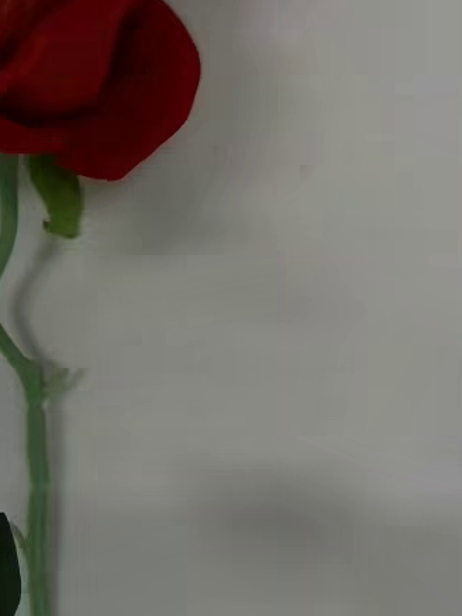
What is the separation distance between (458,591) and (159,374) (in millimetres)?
112

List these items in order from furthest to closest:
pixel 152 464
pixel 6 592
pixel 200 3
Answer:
pixel 152 464 > pixel 200 3 > pixel 6 592

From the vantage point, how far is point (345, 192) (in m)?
0.139

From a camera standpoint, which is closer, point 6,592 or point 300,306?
point 6,592

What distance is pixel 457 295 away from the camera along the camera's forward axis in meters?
0.143

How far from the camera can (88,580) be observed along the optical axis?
0.194 meters

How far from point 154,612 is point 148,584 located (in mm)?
12

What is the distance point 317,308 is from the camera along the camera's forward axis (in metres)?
0.150

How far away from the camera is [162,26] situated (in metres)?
0.126

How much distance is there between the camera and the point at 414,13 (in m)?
0.122

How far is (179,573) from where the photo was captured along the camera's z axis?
18.7 cm

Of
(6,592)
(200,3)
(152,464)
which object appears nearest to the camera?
(6,592)

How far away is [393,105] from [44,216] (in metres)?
0.097

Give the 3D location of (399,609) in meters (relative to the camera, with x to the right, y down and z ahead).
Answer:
(0.053, 0.094, 0.179)

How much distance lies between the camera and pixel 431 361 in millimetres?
150

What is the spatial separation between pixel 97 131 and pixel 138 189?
2.9 cm

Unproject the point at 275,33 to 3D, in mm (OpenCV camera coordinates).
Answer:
(11, -67, 129)

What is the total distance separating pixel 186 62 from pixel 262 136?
0.026 m

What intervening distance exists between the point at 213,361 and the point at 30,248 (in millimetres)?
61

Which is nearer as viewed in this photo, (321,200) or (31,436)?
(321,200)

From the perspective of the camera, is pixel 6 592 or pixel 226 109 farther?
pixel 226 109

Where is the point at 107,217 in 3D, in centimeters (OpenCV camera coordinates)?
(-3.4, -2.5, 15.1)

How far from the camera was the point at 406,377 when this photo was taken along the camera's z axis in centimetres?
15.3
